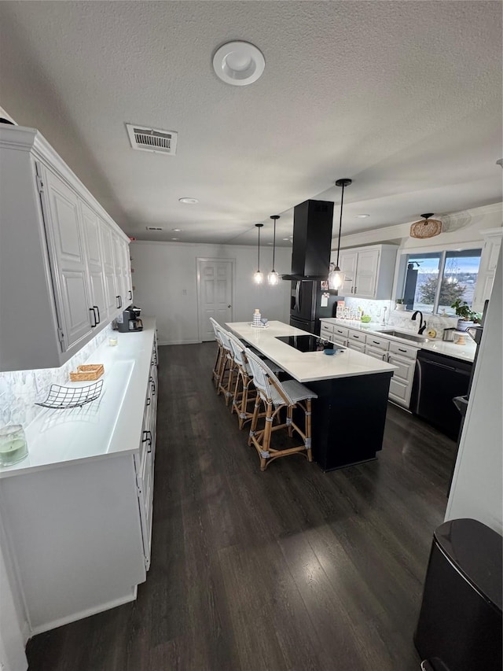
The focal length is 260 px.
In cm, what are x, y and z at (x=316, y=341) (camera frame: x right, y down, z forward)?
(84, 7, 340)

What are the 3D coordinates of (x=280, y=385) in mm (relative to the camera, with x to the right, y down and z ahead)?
(271, 456, 2412)

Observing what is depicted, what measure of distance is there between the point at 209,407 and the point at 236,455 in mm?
1052

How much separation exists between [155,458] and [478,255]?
4414 mm

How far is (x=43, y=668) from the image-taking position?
3.82ft

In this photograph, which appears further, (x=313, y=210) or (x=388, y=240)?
(x=388, y=240)

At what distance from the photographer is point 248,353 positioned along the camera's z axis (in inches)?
101

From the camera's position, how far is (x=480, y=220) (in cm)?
312

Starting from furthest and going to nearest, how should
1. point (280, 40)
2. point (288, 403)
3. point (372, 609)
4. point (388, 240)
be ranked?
point (388, 240) > point (288, 403) > point (372, 609) > point (280, 40)

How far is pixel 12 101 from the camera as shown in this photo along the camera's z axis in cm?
127

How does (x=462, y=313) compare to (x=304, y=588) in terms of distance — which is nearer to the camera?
(x=304, y=588)

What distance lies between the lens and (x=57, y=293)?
1093mm

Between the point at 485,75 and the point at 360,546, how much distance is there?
2.53m

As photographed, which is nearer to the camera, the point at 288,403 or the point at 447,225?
the point at 288,403

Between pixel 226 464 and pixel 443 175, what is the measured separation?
3086 mm

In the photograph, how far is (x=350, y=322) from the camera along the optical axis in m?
4.80

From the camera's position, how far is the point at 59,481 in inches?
47.5

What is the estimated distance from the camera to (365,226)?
14.3 ft

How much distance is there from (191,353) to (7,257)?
5.05m

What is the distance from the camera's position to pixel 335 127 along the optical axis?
144 cm

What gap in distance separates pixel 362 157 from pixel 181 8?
4.66 feet

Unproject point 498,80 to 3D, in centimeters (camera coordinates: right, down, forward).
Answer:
(103, -106, 109)

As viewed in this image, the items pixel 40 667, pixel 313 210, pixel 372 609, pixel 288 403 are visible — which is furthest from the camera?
pixel 313 210
